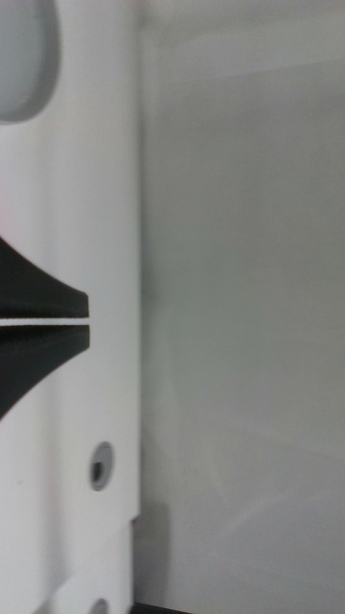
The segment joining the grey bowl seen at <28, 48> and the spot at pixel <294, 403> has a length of 19.4 in.
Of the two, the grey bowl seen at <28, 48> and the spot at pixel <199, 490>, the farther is the spot at pixel <199, 490>.
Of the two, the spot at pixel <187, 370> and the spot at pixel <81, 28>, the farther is the spot at pixel <187, 370>.
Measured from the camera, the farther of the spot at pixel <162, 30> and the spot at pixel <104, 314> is the spot at pixel <162, 30>.
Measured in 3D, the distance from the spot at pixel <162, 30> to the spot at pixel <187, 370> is 19.0 in.
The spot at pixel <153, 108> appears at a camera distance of 24.7 in.
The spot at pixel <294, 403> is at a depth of 22.3 in.
